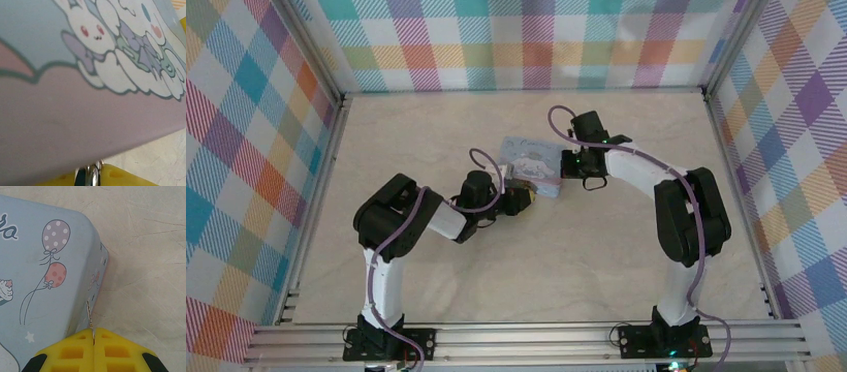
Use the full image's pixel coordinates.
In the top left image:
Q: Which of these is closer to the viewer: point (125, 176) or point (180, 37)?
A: Point (125, 176).
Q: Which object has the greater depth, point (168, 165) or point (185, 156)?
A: Point (185, 156).
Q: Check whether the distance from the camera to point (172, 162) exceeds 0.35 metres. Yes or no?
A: No.
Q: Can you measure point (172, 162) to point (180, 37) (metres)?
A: 0.146 metres.
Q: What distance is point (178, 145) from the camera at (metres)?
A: 0.250 metres.
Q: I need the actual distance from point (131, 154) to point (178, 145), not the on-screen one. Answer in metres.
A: 0.115 metres.
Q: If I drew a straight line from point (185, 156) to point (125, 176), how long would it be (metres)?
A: 0.212 metres.
